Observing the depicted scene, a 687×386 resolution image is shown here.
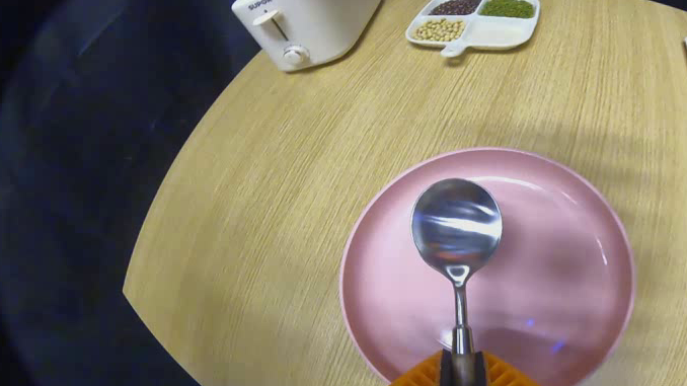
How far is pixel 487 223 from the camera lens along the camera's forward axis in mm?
139

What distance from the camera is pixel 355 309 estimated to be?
0.218 meters

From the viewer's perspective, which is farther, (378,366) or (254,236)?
(254,236)

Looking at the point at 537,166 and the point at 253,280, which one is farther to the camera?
the point at 253,280

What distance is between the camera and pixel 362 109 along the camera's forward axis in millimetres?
351

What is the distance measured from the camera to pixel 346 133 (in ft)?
1.127

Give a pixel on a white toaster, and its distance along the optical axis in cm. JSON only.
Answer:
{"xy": [308, 5], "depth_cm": 33.2}

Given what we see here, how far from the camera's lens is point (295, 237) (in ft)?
1.015

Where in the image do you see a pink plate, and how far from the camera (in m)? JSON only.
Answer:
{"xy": [558, 268], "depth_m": 0.180}

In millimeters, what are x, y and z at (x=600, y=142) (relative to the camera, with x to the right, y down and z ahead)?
(204, -55, 210)

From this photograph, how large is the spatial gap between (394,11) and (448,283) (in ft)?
1.501

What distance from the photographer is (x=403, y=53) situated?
37.5cm

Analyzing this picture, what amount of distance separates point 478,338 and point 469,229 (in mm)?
107

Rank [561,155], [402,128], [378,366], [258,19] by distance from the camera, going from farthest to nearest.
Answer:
[258,19] > [402,128] > [561,155] > [378,366]

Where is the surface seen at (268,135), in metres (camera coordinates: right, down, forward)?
(-0.099, -0.082, 0.409)

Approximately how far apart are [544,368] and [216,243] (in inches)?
13.84

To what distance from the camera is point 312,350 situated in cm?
25.2

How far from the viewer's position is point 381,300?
0.226m
